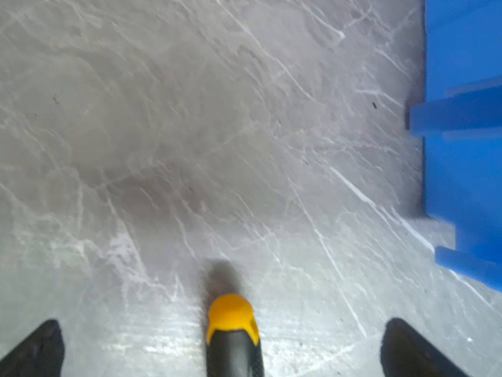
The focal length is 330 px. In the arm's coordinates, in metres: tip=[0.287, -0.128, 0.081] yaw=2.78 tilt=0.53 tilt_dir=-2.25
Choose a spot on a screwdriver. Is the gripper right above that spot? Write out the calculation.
Screwdriver: at (235, 355)
Where the gripper would land: (201, 266)
Offset right in the picture ≈ 0.012 m
Offset up in the picture ≈ -0.030 m
Picture right, in the arm's axes = (cos(yaw), sin(yaw)) = (cos(2.78), sin(2.78)) = (-0.935, 0.354)
Picture up, in the arm's axes = (-sin(yaw), cos(yaw)) = (-0.354, -0.935)
Move = offset right × picture right + offset up × picture up = 0.012 × (-0.935, 0.354) + (-0.030) × (-0.354, -0.935) = (-0.001, 0.032) m
New position = tip + move = (0.287, -0.128) + (-0.001, 0.032) = (0.286, -0.096) m
Distance to move = √((-0.001)² + 0.032²) = 0.032 m
Lined up (within 0.02 m)? 0.032 ≥ 0.02, so no
